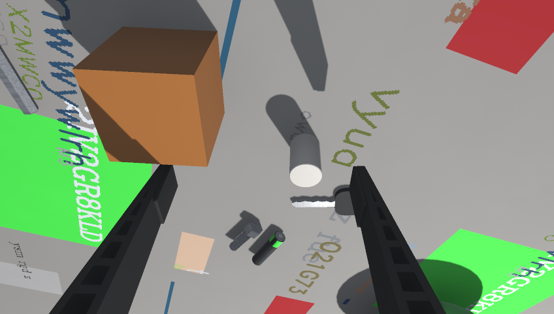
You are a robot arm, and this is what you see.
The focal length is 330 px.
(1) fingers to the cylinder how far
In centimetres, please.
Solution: 2.8 cm
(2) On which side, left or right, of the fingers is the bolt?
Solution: Left
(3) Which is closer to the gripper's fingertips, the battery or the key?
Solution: The key
